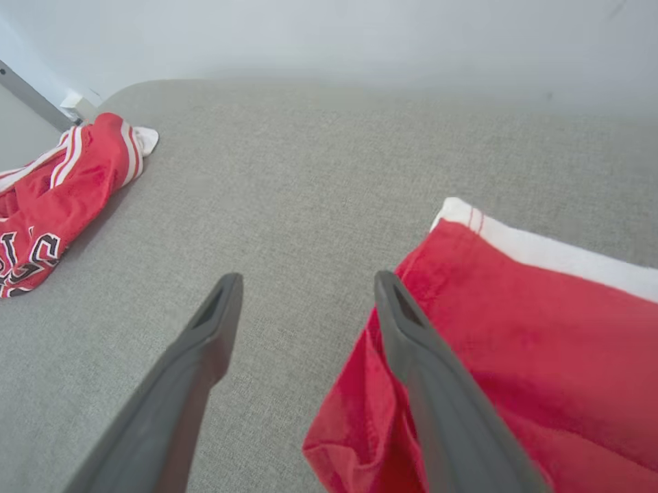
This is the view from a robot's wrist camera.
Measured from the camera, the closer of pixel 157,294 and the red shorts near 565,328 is the red shorts near 565,328.
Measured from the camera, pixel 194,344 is 3.0 inches away.
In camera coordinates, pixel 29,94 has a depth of 33.6 inches.
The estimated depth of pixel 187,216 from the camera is 11.2 inches.
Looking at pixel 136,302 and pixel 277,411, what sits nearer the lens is pixel 277,411.
